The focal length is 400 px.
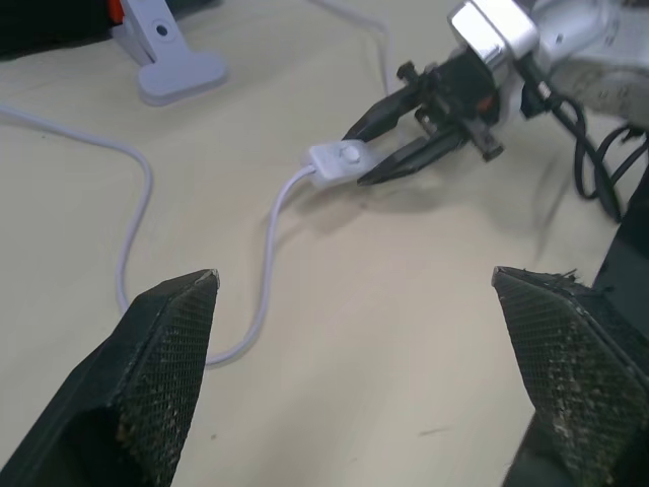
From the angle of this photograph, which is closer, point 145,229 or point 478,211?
point 145,229

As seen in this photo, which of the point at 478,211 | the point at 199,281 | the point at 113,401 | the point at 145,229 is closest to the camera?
the point at 113,401

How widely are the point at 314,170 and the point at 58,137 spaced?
170 millimetres

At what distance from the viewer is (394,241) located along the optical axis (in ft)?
0.909

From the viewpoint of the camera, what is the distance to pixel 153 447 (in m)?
0.064

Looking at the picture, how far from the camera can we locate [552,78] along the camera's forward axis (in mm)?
264

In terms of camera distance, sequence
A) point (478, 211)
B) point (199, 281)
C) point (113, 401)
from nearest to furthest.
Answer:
point (113, 401)
point (199, 281)
point (478, 211)

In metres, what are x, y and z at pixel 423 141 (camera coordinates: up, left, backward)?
(0.068, -0.065, -0.262)

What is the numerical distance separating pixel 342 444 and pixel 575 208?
280 millimetres

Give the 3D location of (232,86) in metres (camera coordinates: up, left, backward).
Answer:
(0.129, 0.074, -0.322)

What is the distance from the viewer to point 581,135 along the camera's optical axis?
10.63 inches

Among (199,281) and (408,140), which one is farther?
(408,140)

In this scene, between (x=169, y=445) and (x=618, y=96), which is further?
(x=618, y=96)

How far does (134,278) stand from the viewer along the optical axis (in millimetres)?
218

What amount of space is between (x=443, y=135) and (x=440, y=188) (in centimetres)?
6.0

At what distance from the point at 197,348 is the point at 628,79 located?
29.6 cm

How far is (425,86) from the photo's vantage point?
0.265 m

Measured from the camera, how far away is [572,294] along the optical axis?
0.074 m

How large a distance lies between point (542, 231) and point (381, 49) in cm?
23.1

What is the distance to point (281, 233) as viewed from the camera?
10.16 inches

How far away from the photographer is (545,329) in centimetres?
7.9

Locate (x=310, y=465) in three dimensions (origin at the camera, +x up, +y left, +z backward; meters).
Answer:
(-0.102, 0.006, -0.184)

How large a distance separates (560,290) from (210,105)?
11.47 inches
